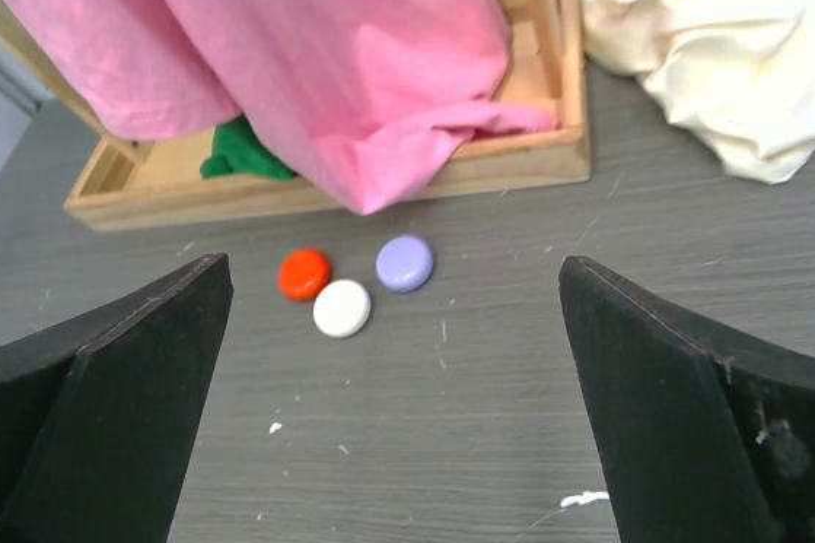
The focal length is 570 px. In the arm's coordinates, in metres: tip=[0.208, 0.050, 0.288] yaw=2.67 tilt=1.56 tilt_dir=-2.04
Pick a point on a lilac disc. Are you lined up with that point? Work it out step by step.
Lilac disc: pixel (404, 259)
Going straight down, the gripper lands at: (555, 494)
Offset right in the picture ≈ -0.091 m
Offset up in the picture ≈ 0.180 m
Picture right, in the arm's axes = (cos(yaw), sin(yaw)) = (cos(2.67), sin(2.67)) = (-0.891, 0.454)
Picture up, in the arm's axes = (-sin(yaw), cos(yaw)) = (-0.454, -0.891)
Move = offset right · picture right + offset up · picture up = -0.091 · (-0.891, 0.454) + 0.180 · (-0.454, -0.891) = (-0.001, -0.202) m
New position = tip + move = (0.208, 0.050) + (-0.001, -0.202) = (0.207, -0.152) m
Distance to move = √((-0.001)² + (-0.202)²) = 0.202 m
Lined up (within 0.02 m)? 0.202 ≥ 0.02, so no
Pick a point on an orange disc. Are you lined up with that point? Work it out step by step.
Orange disc: pixel (303, 273)
Going straight down, the gripper lands at: (555, 494)
Offset right in the picture ≈ -0.185 m
Offset up in the picture ≈ 0.186 m
Picture right, in the arm's axes = (cos(yaw), sin(yaw)) = (cos(2.67), sin(2.67)) = (-0.891, 0.454)
Picture up, in the arm's axes = (-sin(yaw), cos(yaw)) = (-0.454, -0.891)
Move = offset right · picture right + offset up · picture up = -0.185 · (-0.891, 0.454) + 0.186 · (-0.454, -0.891) = (0.080, -0.250) m
New position = tip + move = (0.208, 0.050) + (0.080, -0.250) = (0.288, -0.200) m
Distance to move = √(0.080² + (-0.250)²) = 0.262 m
Lined up (within 0.02 m)? 0.262 ≥ 0.02, so no
